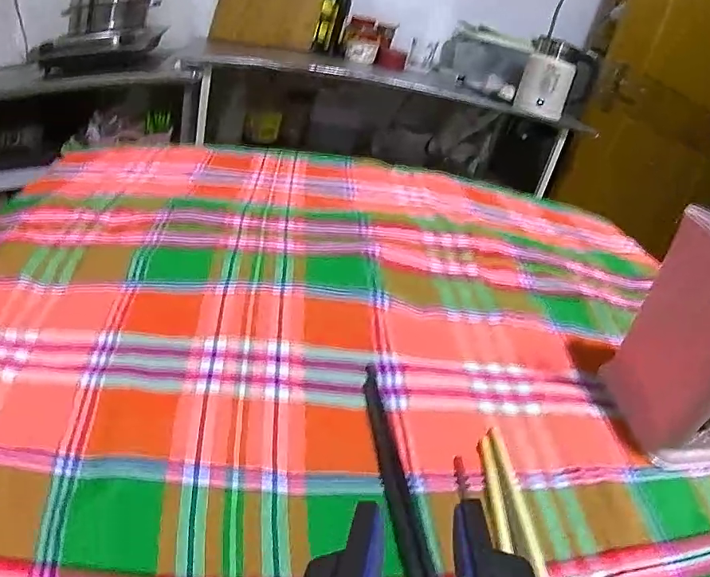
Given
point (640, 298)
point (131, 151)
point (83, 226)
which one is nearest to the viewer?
point (83, 226)

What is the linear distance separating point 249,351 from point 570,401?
0.651 ft

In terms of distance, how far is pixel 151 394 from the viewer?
22.7cm

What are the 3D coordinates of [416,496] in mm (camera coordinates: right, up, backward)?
(27, -94, -208)

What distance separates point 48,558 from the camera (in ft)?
0.484

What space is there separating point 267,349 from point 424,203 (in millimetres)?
294

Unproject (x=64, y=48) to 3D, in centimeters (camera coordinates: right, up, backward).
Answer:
(-71.7, 62.7, -94.9)

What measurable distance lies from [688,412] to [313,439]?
8.47 inches

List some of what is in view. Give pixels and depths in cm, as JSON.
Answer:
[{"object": "tablecloth", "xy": [143, 399], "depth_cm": 22.4}]

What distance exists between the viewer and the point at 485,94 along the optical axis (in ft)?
4.381

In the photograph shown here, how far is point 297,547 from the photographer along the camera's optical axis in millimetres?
178

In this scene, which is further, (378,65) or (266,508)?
(378,65)

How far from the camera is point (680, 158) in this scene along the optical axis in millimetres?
1522

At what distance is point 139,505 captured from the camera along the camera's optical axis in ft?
0.584

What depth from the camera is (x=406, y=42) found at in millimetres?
1506

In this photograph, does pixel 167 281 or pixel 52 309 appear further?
pixel 167 281

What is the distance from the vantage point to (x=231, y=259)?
13.09 inches

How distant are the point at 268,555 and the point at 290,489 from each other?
34 mm
